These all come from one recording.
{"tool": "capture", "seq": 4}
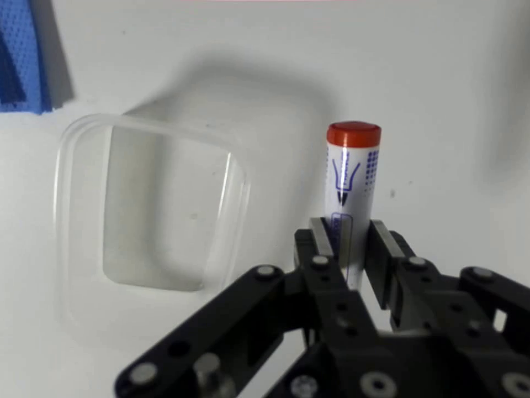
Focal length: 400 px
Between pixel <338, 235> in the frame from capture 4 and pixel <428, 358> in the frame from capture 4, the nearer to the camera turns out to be pixel <428, 358> in the frame from capture 4.
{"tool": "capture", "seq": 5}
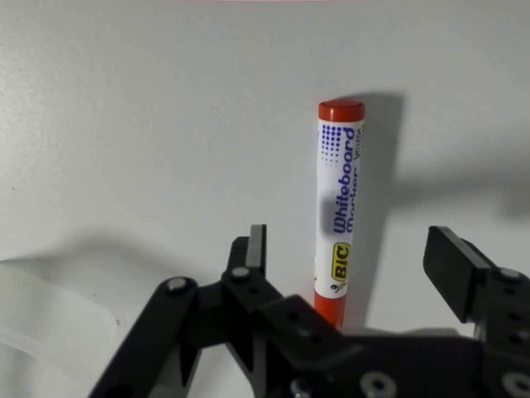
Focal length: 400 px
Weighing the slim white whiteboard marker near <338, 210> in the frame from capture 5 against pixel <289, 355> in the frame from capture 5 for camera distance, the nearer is pixel <289, 355> in the frame from capture 5.
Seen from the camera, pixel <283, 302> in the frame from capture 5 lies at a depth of 102 mm.
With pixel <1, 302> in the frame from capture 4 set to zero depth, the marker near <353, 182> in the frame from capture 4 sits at -178 mm.
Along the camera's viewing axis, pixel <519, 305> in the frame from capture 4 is 108 mm out.
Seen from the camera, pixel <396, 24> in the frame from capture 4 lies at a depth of 262 mm.
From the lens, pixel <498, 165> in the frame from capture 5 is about 193 mm away.
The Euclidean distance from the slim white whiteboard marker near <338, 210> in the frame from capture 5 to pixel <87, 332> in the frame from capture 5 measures 180 mm.
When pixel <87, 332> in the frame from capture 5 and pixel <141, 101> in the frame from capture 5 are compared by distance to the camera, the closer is pixel <141, 101> in the frame from capture 5.
